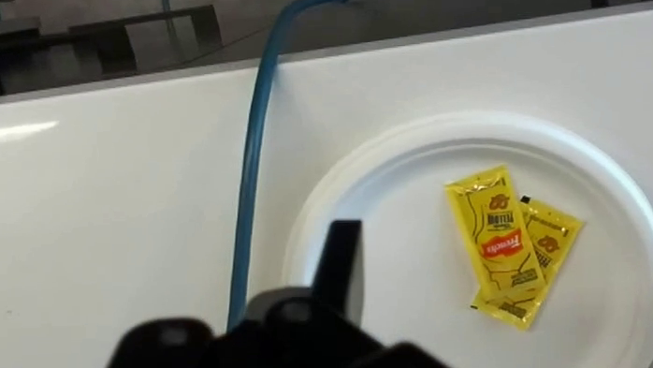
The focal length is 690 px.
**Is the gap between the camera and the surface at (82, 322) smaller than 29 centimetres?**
no

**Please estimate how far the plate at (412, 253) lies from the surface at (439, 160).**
6.4 centimetres

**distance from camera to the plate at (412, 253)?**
41.5 centimetres

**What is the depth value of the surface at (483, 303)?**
41.5 centimetres

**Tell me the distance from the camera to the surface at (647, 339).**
38.6 centimetres

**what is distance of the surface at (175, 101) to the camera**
40.9 centimetres

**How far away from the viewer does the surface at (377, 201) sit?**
40.6 centimetres

